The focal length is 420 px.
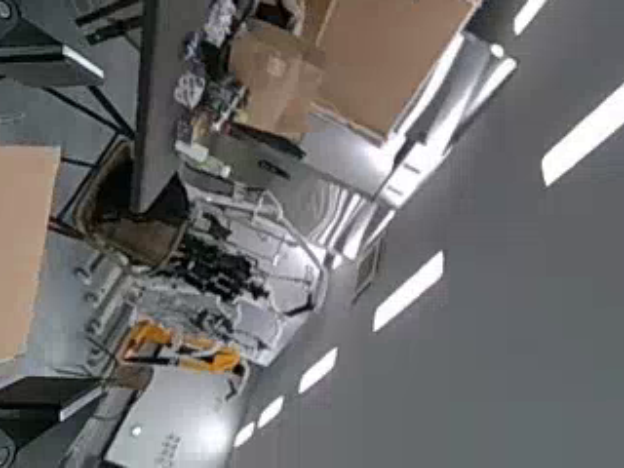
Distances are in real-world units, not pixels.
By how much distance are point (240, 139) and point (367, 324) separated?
2.515 metres

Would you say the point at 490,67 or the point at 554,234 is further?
the point at 490,67

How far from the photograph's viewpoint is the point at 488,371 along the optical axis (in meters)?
2.617

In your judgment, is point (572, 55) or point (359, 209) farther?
point (359, 209)

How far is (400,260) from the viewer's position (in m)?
4.797

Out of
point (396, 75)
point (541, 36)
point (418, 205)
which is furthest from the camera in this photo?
point (418, 205)

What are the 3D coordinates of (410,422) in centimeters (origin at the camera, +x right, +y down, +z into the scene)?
(74.0, 142.2, 319.2)

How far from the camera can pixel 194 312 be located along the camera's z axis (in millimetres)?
4034

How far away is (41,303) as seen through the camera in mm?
2775

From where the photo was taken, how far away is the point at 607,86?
2730 millimetres

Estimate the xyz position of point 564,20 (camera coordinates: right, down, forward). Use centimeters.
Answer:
(216.4, -183.6, 362.7)

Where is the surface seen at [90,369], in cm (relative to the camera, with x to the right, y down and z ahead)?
(-239.9, 147.1, 449.5)

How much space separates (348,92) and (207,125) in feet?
7.479

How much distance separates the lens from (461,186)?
4137 millimetres

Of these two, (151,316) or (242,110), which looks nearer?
(242,110)

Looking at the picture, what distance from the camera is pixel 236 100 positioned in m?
1.441

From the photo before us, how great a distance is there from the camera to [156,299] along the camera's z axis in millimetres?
5035

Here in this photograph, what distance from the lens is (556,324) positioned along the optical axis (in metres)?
2.258

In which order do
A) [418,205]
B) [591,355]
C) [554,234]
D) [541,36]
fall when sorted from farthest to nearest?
[418,205] → [541,36] → [554,234] → [591,355]

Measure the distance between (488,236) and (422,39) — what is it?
154.6 centimetres

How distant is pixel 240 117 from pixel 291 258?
511.8 centimetres

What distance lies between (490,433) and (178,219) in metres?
2.051

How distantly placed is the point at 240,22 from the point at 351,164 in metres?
4.253
